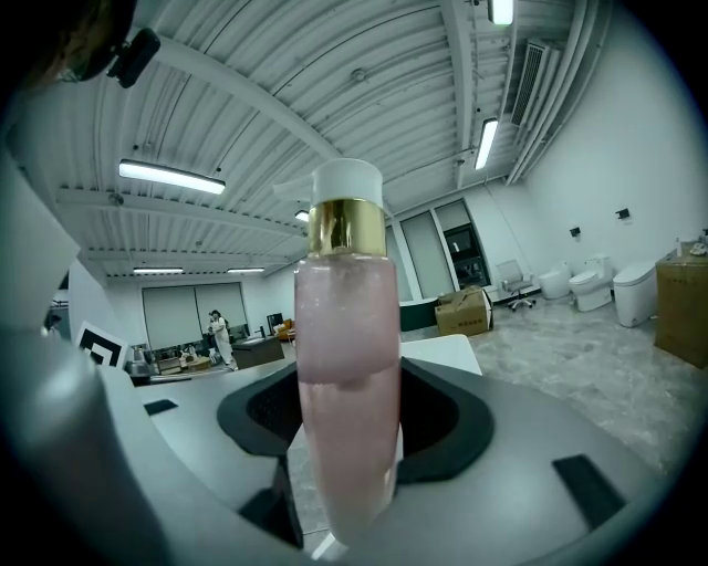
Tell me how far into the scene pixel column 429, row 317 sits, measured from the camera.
Roughly 3.244 m.

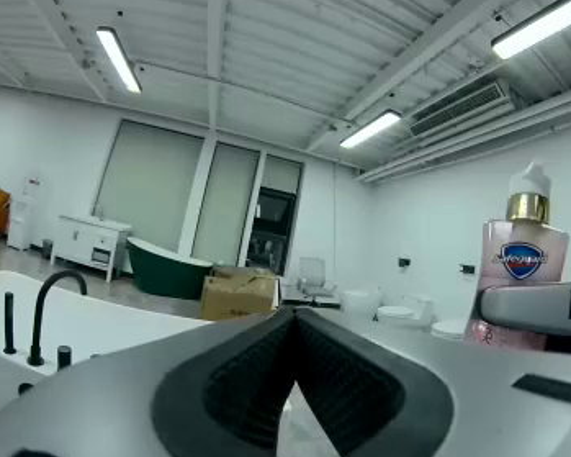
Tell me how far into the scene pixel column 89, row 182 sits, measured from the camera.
Roughly 3.388 m.

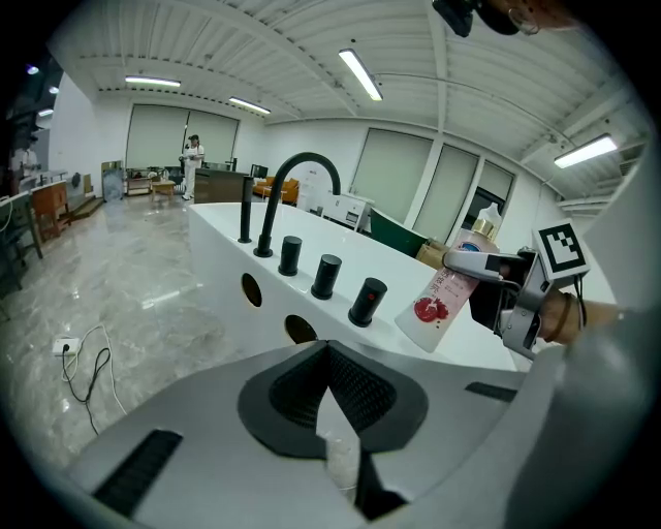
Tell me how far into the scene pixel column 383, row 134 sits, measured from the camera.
Roughly 2.828 m.

